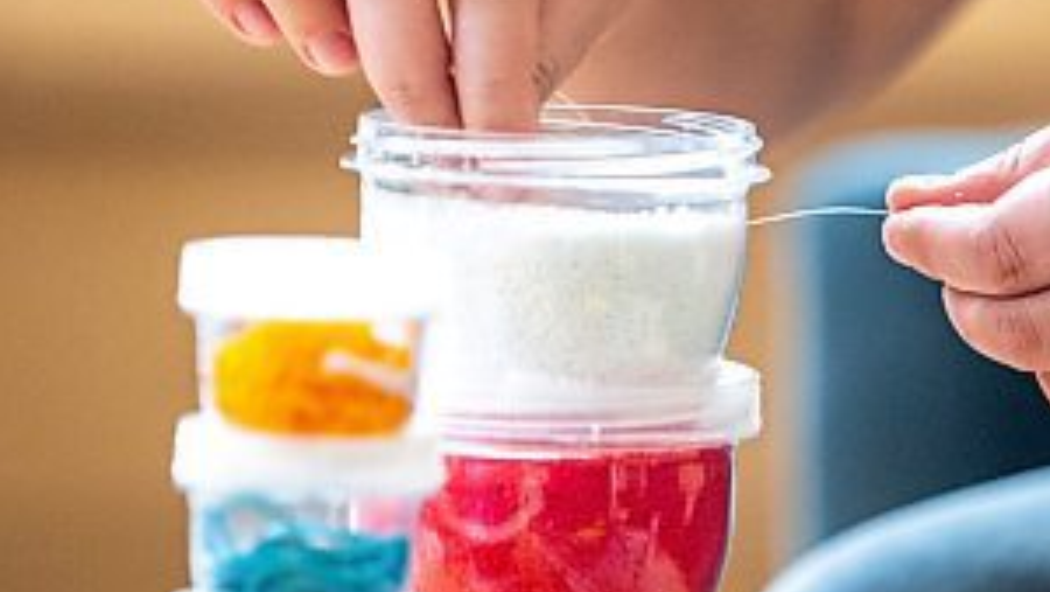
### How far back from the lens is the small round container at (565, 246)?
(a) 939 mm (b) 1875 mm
(a)

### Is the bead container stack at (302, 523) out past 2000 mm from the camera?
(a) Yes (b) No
(b)

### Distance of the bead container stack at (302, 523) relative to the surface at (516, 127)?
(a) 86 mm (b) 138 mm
(b)

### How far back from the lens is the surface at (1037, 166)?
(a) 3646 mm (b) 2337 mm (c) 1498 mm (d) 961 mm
(d)

